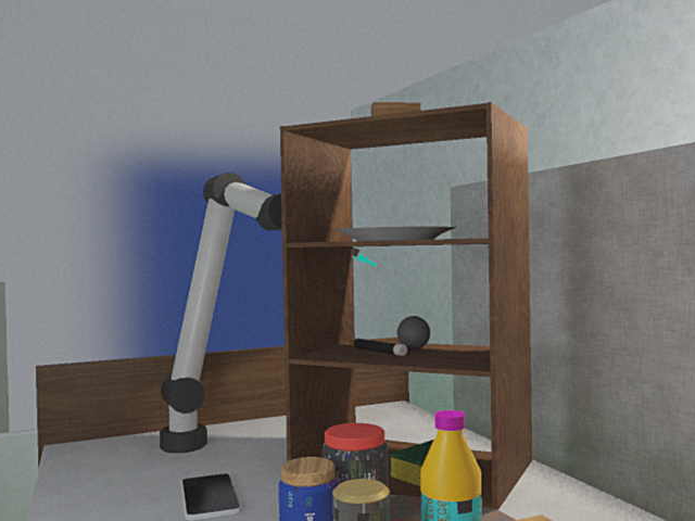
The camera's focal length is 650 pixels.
The ball at [414, 332] is at a depth of 107cm.
The plate at [394, 232] and the phone at [210, 497] sit about 47cm from each other.
Checking the plate at [394, 232] against the point at [568, 264], the farther from the camera turns out to be the point at [568, 264].
The Euclidean distance from the ball at [414, 332] to the point at [568, 264] measures 35cm.
The phone at [210, 497] sits 94cm from the camera.
The marker at [379, 346] lies at roughly 106cm from the camera.
From where the picture was taken, the point at [526, 308] is about 105cm away.
